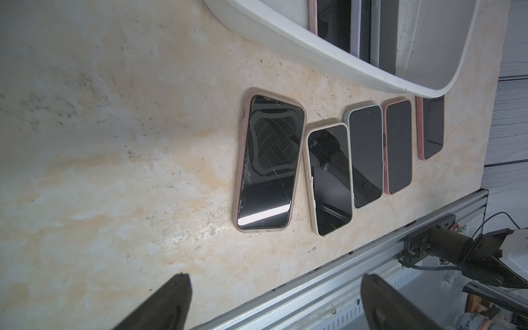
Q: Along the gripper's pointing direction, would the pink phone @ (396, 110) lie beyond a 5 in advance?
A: yep
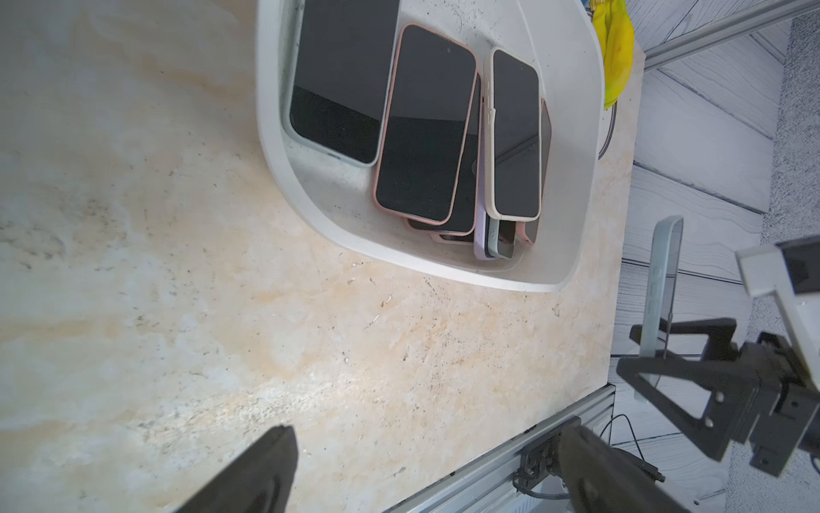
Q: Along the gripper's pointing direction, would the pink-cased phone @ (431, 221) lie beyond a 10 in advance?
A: nope
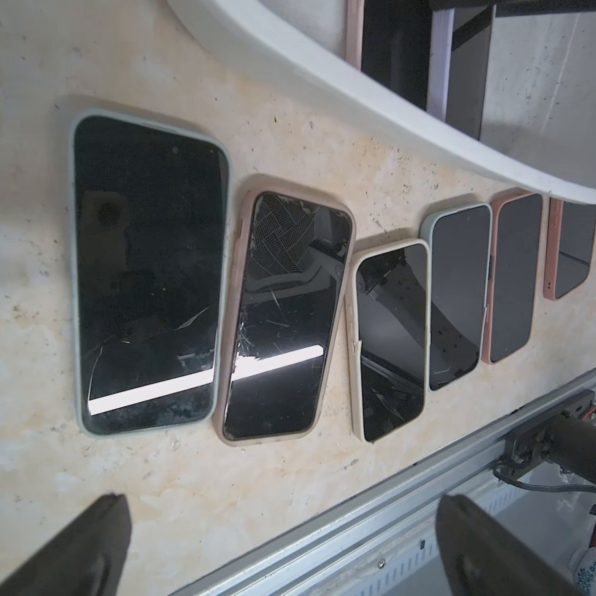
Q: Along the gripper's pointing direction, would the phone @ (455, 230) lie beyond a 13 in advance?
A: nope
